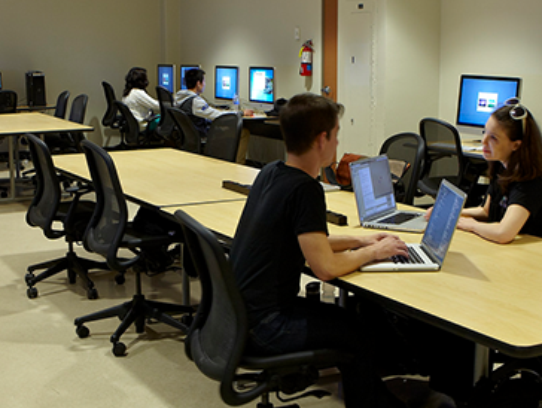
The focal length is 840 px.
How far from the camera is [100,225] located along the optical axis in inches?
169

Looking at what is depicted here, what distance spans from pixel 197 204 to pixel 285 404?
103 centimetres

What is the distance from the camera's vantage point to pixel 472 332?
2271 millimetres

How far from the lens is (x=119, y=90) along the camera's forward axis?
12.6 metres

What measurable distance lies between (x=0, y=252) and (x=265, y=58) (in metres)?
5.04

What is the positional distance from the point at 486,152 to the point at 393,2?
4.27m

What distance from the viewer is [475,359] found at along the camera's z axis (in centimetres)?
285

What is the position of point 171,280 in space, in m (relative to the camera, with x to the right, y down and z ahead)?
(-0.63, 0.49, 5.33)

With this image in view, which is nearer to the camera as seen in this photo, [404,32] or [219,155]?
[219,155]

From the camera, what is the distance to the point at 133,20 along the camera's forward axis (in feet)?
41.1

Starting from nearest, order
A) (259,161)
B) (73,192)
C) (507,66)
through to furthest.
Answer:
1. (73,192)
2. (507,66)
3. (259,161)

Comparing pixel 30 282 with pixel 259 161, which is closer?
pixel 30 282

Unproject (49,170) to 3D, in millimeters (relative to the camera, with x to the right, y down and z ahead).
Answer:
(-1241, -188, 4643)

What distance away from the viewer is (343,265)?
8.95 ft

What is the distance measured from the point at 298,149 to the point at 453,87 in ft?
16.9

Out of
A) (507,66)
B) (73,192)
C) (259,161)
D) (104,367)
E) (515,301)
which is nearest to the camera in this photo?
(515,301)

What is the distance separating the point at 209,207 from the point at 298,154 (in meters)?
1.23

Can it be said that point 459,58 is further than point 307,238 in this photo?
Yes

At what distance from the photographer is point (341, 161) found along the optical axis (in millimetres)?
4598

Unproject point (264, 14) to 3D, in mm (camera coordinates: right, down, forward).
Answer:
(-92, -2272, 10174)

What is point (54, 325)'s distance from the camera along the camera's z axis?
4469 mm

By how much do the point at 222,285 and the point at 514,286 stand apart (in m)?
0.91

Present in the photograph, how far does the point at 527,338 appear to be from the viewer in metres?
2.21
